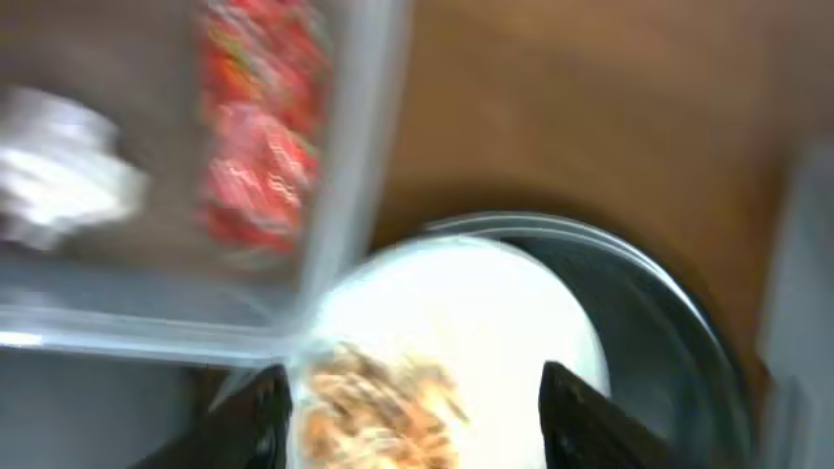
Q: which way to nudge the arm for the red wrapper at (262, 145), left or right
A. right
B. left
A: B.
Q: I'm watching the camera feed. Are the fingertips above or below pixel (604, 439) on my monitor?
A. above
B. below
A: A.
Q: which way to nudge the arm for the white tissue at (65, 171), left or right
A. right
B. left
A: B.
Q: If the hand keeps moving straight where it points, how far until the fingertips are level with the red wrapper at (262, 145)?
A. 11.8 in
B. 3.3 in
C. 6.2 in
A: C.
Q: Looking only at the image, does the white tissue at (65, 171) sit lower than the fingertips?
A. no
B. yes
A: A.
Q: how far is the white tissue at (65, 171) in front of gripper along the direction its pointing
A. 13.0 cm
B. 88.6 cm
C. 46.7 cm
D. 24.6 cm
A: A.
